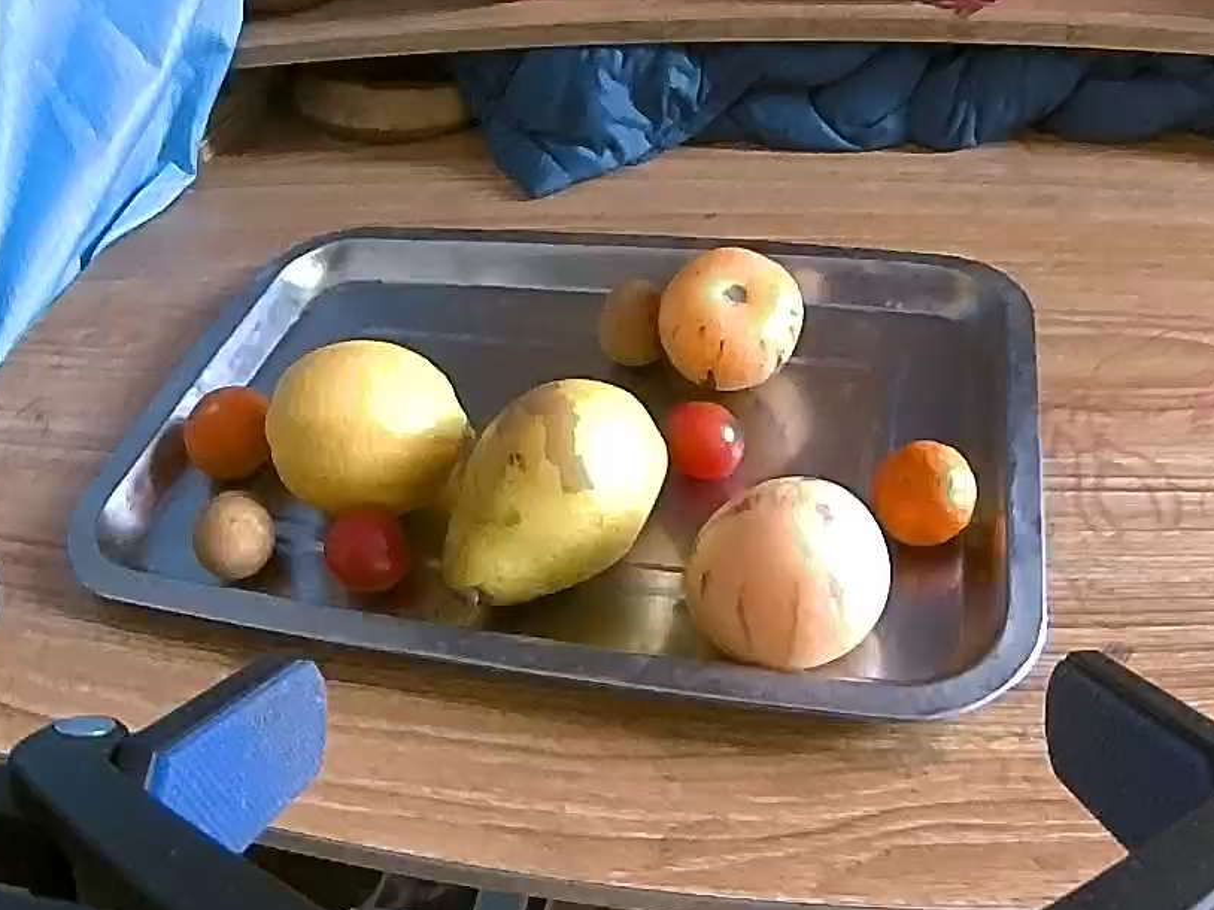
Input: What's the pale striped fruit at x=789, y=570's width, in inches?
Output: 2.0 in
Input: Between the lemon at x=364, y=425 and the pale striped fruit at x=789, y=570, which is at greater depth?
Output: The lemon
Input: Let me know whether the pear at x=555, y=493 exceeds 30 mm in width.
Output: Yes
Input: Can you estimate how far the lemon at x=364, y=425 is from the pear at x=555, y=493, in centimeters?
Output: 6.9 cm
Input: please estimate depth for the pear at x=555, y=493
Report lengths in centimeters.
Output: 29.0 cm
